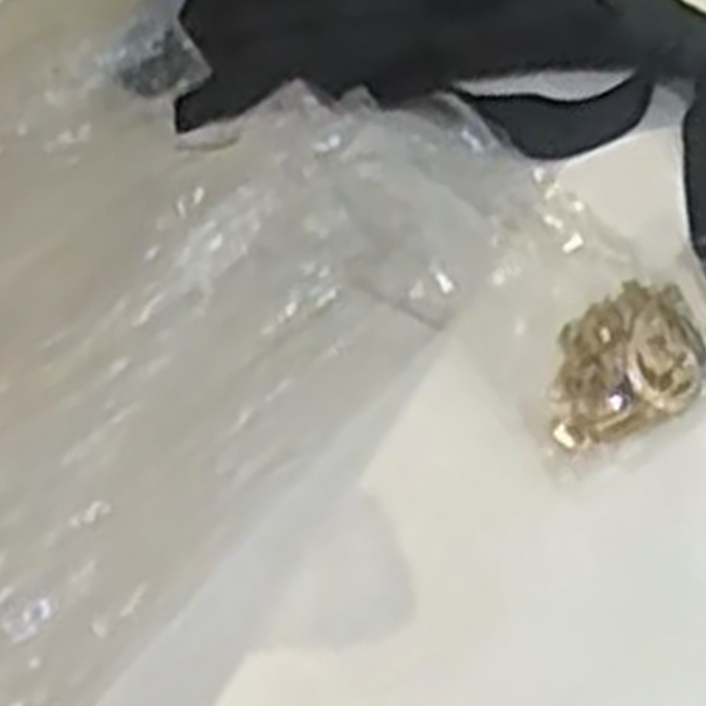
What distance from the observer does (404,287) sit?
2.792 ft

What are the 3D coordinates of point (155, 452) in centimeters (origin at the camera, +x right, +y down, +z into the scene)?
(-9.6, 4.8, 82.9)

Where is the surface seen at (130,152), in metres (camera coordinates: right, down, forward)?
(-0.117, -0.106, 0.879)

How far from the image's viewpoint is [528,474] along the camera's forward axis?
2.588 ft

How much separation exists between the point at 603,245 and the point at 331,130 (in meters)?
0.164

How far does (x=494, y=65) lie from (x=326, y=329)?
0.214 m

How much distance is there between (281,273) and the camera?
0.871 m

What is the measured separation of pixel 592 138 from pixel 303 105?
0.538ft

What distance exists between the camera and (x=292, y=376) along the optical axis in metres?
0.835

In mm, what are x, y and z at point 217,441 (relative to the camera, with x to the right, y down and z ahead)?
(-66, 43, 825)

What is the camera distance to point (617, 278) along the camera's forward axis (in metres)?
0.843

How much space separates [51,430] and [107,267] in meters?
0.084

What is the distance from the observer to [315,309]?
845 mm

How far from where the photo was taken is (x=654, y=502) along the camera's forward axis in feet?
2.498

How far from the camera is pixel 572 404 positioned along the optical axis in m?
0.795

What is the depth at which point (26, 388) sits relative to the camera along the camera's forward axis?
0.830 meters
